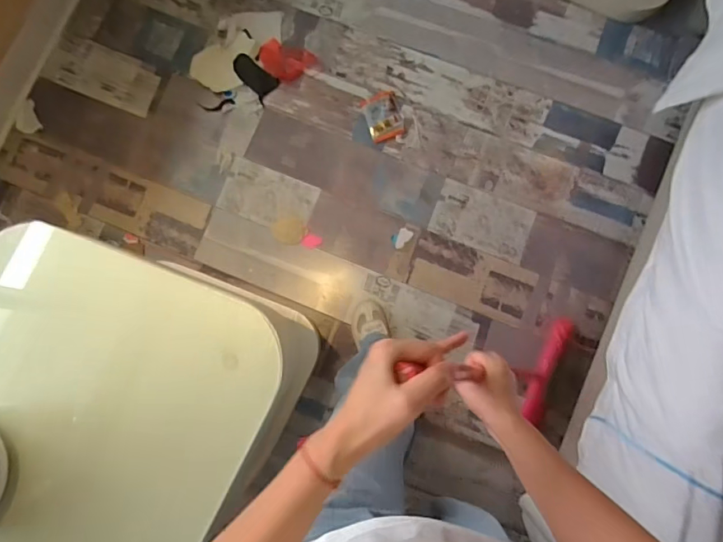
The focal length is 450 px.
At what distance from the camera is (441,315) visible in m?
1.280

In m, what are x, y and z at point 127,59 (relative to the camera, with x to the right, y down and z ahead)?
(-0.682, -0.619, 1.306)

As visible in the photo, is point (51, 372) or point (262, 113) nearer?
point (51, 372)

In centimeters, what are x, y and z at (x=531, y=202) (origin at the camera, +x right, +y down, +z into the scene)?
(48.8, -19.7, 128.4)

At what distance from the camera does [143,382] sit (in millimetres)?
797

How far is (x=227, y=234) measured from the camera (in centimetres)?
130.8

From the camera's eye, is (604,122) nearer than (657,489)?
No

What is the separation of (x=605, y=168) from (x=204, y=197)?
3.803 feet

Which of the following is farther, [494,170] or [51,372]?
[494,170]

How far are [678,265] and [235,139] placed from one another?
1146 millimetres

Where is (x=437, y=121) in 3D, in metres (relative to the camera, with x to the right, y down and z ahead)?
(0.224, -0.440, 1.313)

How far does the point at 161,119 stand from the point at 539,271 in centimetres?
117.8

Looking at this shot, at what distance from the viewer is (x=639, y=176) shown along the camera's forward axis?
4.143ft

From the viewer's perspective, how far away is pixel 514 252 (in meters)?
1.281

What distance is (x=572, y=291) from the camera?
1.274 meters

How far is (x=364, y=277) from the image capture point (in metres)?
1.279

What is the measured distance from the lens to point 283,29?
1.322 m

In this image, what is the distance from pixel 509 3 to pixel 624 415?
1163mm

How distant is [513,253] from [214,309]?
87.1 centimetres

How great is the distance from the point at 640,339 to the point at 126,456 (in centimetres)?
99.9

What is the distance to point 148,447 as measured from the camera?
0.782 metres
